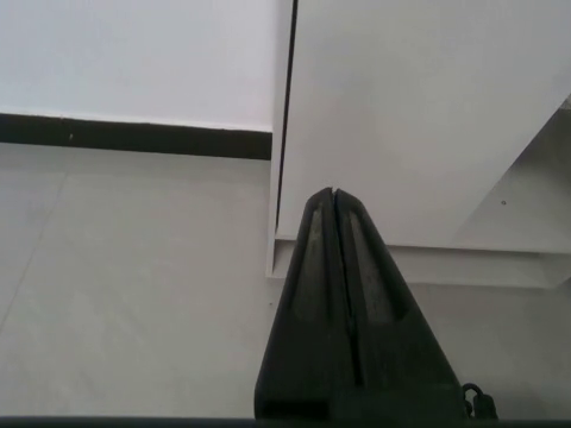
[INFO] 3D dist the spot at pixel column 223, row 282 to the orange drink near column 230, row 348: Not in the image.
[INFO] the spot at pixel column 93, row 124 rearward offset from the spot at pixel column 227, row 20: 13.6 centimetres.
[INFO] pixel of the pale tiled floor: column 101, row 274
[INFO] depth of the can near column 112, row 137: No can visible.
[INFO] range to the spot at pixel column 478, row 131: 34.1 centimetres.
